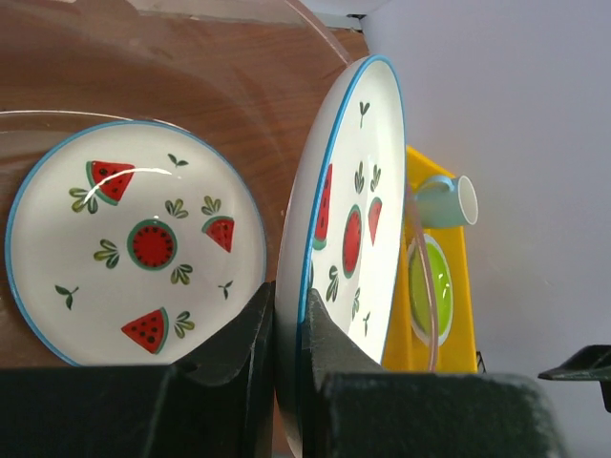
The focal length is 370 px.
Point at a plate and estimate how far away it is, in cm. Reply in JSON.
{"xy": [135, 242], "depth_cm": 28.0}
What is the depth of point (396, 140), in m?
0.243
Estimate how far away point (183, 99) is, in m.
0.355
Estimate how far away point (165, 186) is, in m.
0.306
